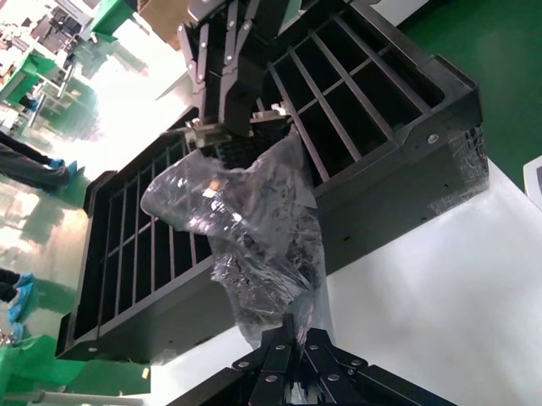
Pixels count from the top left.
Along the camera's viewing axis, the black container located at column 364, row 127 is 0.403 meters out.
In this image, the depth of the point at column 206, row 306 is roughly 0.426 meters.
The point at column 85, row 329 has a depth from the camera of 0.470 meters.
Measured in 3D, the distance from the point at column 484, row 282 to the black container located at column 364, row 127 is 0.215 meters.
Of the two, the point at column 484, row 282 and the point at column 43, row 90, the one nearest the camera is the point at column 484, row 282.
